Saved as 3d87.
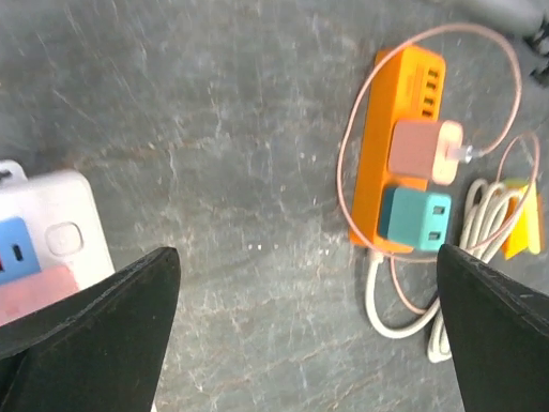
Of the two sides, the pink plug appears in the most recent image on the right.
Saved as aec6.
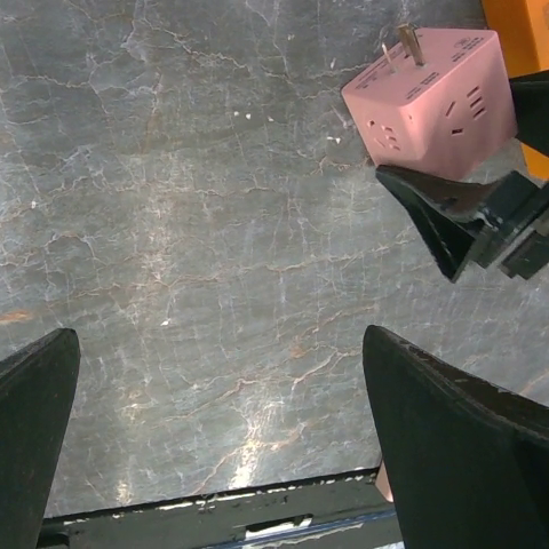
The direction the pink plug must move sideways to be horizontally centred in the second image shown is left.
